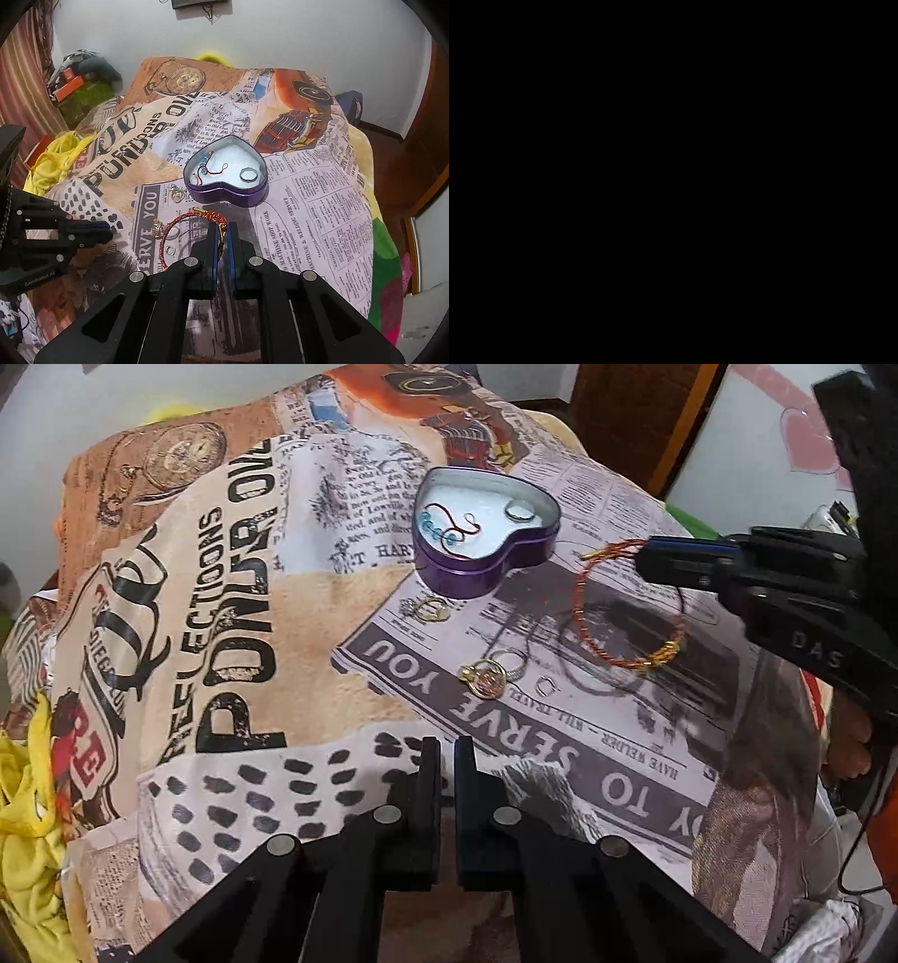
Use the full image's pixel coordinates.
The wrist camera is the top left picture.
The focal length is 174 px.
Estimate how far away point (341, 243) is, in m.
0.15
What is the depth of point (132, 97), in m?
0.49
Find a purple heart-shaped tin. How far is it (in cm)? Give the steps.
Position in the image: (224, 195)
Edge pixels: (185, 165), (268, 174)
Apparent span = √((268 - 185)² + (174 - 165)²) = 83 px
Real span ≈ 10.2 cm
Depth = focal length × real span / apparent span = 174 × 10.2 / 83 = 21.4 cm
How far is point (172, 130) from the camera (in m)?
0.27
